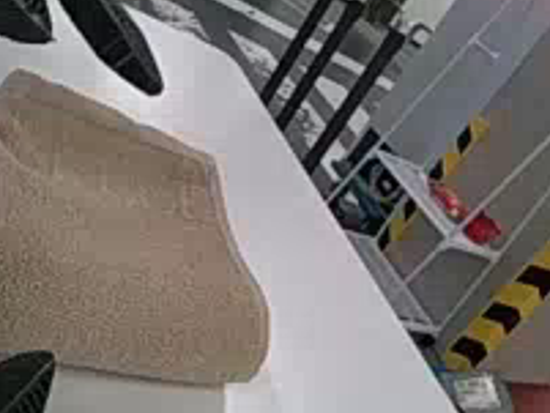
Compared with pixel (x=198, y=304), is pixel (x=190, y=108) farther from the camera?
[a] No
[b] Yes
b
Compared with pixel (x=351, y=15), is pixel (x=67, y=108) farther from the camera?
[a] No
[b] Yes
a
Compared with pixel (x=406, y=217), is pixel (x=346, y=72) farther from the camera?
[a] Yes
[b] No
a
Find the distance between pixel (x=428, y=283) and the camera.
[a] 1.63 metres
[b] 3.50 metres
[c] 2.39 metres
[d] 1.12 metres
c
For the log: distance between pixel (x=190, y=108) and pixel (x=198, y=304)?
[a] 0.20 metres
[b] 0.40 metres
b
